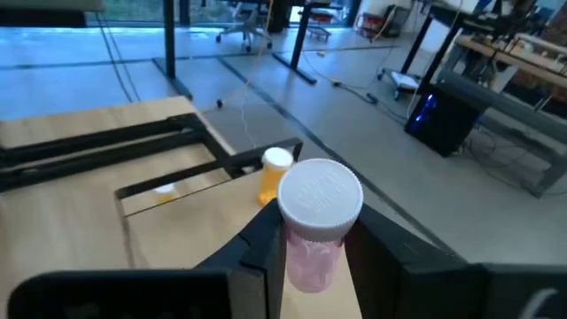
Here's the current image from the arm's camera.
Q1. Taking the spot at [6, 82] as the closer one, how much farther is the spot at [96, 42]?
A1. Approx. 74 cm

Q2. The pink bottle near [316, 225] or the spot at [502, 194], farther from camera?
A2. The spot at [502, 194]

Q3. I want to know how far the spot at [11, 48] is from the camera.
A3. Approx. 226 cm

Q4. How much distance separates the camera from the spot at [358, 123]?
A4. Approx. 254 cm

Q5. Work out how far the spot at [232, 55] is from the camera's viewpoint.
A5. Approx. 311 cm

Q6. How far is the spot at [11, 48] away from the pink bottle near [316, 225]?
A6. Approx. 323 cm

